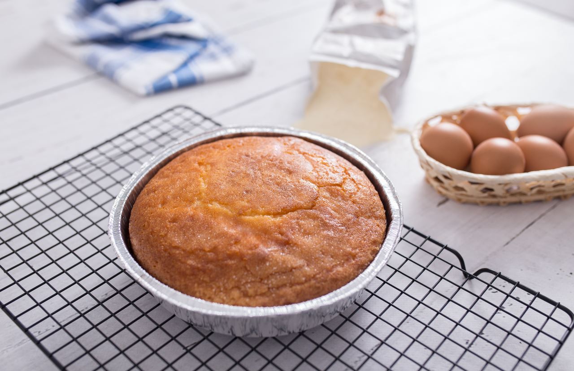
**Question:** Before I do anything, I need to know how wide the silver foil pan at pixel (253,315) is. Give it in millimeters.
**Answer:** Just about 198 mm.

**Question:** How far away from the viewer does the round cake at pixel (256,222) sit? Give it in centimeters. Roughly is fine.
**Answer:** Roughly 56 cm from the viewpoint.

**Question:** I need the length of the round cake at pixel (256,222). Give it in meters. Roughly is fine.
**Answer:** Around 0.19 m long.

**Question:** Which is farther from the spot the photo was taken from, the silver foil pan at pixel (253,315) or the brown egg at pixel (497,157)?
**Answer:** The brown egg is further away.

